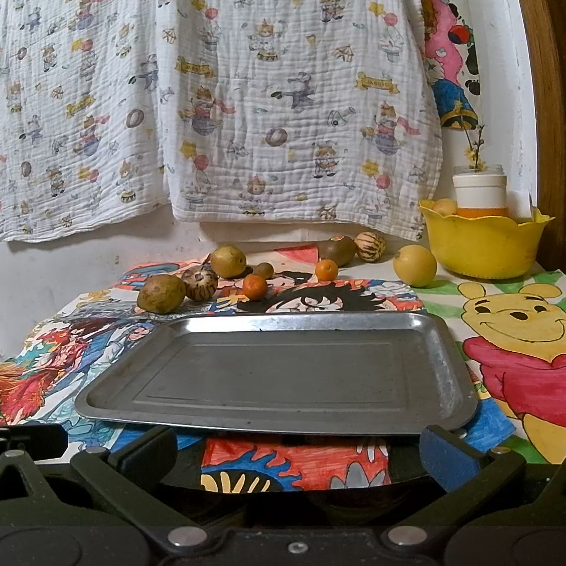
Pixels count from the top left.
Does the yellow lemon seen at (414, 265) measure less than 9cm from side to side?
yep

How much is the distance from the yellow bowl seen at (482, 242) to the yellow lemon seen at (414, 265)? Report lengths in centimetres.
10.1cm

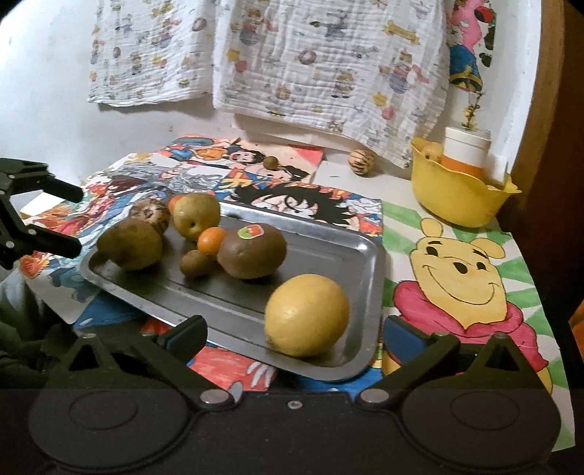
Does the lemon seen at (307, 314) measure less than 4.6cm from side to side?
nope

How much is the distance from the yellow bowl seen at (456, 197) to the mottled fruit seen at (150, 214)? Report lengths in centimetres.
41.3cm

